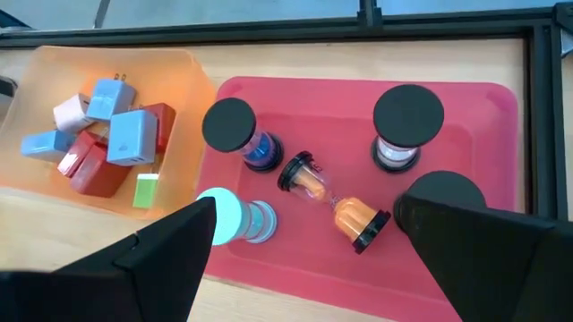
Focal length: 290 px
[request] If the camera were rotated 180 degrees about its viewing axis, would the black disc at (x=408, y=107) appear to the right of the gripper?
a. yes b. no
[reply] b.
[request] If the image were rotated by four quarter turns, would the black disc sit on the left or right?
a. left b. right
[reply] b.
